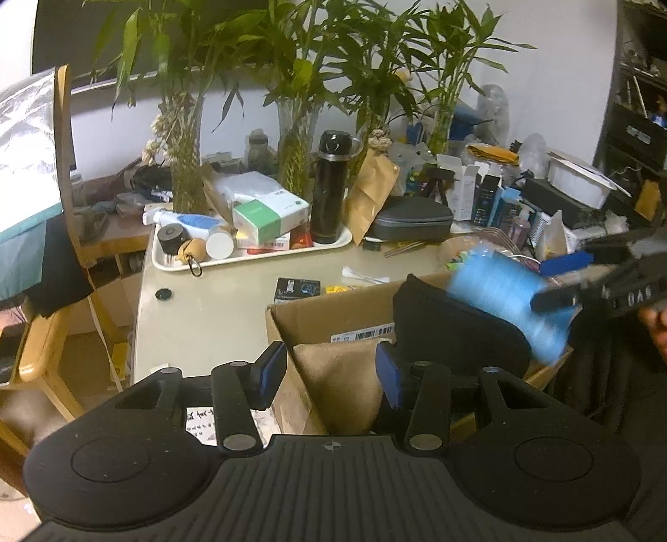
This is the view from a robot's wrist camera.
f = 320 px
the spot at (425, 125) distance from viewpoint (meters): 1.167
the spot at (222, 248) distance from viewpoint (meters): 0.541
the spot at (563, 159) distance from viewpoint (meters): 0.646
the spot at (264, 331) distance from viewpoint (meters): 0.449
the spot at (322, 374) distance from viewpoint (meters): 0.239
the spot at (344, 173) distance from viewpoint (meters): 0.587
